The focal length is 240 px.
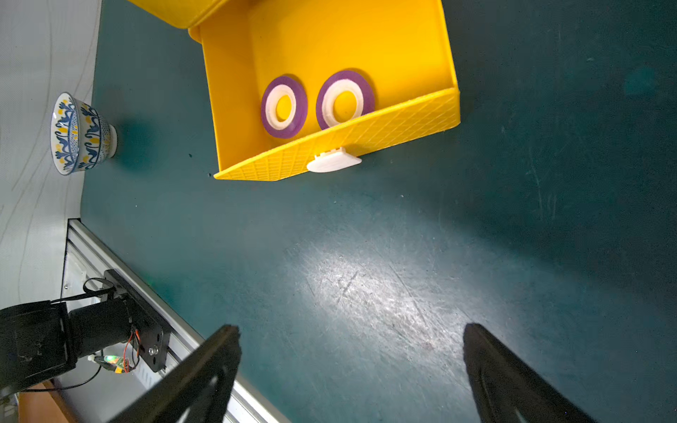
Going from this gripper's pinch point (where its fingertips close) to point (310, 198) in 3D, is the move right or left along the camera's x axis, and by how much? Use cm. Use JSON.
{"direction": "left", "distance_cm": 3.6}

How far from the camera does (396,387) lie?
19.4 centimetres

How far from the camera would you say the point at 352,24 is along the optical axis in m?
0.211

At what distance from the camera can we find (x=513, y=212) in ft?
0.525

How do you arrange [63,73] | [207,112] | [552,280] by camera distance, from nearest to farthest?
[552,280] → [207,112] → [63,73]

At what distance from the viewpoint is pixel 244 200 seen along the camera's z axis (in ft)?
0.895

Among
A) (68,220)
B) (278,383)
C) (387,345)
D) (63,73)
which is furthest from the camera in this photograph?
(68,220)

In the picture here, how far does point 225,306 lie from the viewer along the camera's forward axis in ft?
0.937

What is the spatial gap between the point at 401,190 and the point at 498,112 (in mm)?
82

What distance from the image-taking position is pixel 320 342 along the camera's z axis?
0.740ft

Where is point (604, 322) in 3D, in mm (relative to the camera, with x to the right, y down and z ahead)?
(156, 64, 140)

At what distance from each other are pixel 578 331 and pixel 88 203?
2.350ft

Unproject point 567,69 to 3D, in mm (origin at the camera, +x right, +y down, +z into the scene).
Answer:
(142, -81, 148)

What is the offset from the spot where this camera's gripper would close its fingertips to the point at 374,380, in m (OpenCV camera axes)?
(0.023, 0.086, 0.107)

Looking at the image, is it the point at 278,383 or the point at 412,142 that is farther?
the point at 278,383

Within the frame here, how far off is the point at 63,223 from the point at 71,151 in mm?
184

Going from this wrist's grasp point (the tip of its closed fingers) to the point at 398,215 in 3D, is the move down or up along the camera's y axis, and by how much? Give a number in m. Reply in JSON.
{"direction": "up", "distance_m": 0.045}

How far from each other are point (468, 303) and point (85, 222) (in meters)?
0.665

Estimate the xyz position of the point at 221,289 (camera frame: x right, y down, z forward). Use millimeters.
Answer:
(-147, 93, 289)

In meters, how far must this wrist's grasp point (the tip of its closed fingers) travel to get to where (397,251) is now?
0.109

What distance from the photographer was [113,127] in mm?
408

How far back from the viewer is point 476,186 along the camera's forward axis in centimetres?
17.0

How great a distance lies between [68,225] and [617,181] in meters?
0.820

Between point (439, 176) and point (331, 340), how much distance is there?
0.165 metres

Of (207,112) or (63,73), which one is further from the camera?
(63,73)

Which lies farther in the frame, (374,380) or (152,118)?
(152,118)

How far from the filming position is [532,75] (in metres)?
0.156
